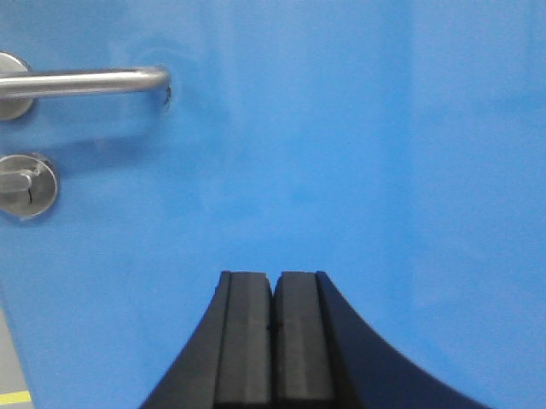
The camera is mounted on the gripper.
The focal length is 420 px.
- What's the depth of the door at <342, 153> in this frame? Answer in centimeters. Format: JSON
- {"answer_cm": 41.4}
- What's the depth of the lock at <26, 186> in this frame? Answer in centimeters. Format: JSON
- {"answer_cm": 36.9}
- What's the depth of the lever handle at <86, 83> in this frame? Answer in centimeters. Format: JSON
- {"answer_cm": 30.4}
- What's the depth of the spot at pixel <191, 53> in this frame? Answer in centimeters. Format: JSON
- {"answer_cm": 36.9}
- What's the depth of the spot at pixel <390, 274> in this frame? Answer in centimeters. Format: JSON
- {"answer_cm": 45.8}
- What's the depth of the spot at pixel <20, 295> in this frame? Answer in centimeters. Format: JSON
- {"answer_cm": 40.6}
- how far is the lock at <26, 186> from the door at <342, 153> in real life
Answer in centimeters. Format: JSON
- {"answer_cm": 28.6}
